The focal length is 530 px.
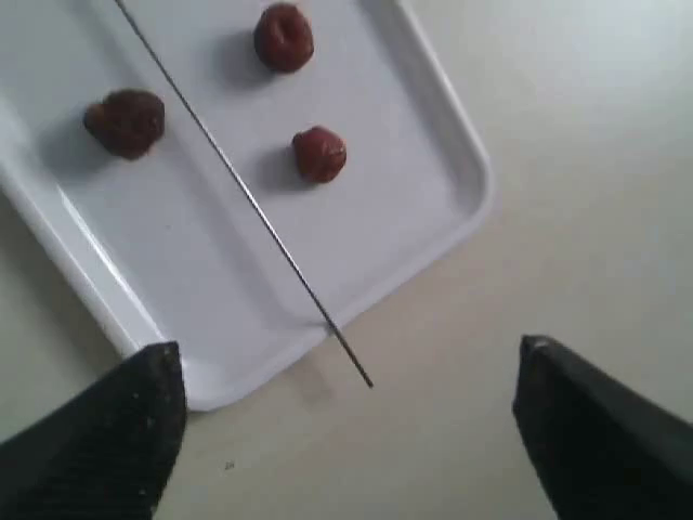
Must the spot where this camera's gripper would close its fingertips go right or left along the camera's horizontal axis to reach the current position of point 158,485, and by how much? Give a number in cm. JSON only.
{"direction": "left", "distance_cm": 3.8}

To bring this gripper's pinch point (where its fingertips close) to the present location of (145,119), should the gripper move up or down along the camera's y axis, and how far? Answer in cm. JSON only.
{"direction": "up", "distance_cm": 7.6}

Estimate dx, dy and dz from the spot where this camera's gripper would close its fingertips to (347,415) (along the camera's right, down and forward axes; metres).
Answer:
(-0.001, 0.054, 0.137)

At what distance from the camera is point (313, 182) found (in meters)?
0.240

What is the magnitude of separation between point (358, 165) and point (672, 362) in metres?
0.239

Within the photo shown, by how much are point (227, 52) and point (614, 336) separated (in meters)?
0.265

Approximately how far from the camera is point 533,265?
0.967 feet

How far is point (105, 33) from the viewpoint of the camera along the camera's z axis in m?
0.217

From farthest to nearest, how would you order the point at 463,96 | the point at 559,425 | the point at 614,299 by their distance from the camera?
the point at 614,299 > the point at 463,96 > the point at 559,425

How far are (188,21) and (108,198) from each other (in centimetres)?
8.2

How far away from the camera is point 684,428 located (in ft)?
0.260

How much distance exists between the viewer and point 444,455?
0.907ft

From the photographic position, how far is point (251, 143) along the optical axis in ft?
0.781

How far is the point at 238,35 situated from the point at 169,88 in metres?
0.039

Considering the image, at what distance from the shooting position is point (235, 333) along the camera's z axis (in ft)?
0.774

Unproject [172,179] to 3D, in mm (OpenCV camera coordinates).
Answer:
(-73, -24, 226)

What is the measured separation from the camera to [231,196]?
0.235 m

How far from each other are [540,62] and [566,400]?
24.5cm

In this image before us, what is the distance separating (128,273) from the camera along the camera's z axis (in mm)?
220

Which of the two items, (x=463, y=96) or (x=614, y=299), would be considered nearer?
(x=463, y=96)

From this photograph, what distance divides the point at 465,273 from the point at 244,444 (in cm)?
13.6

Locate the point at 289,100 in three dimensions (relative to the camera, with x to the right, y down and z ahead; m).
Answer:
(-0.025, -0.062, 0.244)

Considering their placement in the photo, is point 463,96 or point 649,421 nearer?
point 649,421

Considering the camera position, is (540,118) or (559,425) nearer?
(559,425)

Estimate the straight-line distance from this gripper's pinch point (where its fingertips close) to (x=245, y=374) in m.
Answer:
0.129

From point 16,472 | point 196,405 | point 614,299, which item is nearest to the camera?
point 16,472

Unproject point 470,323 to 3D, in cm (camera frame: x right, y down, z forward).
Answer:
(6.6, 4.6, 28.1)
